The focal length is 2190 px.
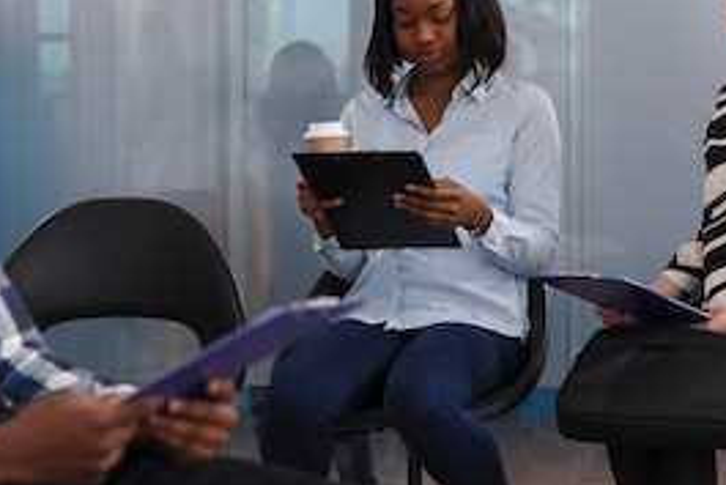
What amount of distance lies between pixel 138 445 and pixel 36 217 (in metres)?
2.32

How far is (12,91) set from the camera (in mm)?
4662

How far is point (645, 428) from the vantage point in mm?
3656

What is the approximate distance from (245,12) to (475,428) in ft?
3.98

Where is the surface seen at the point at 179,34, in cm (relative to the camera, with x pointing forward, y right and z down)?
(464, -39, -44)

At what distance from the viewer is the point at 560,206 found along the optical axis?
439 cm

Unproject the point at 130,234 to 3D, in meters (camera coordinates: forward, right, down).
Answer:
(3.90, -0.41, -0.01)

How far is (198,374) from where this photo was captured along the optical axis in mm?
2136

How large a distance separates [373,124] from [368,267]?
0.28m

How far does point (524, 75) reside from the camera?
4.62 m

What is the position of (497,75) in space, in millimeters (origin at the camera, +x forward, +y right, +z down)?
(4197, 257, -320)

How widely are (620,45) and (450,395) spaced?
43.4 inches

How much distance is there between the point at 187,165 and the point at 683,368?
138cm

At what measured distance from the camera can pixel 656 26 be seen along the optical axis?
4.60 metres

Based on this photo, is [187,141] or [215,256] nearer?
[215,256]

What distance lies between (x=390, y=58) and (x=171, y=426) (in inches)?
77.8

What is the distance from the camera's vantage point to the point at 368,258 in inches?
164

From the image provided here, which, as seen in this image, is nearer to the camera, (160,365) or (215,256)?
(215,256)

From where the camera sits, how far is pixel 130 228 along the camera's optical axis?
3901 mm

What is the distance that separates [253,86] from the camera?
4.64 meters
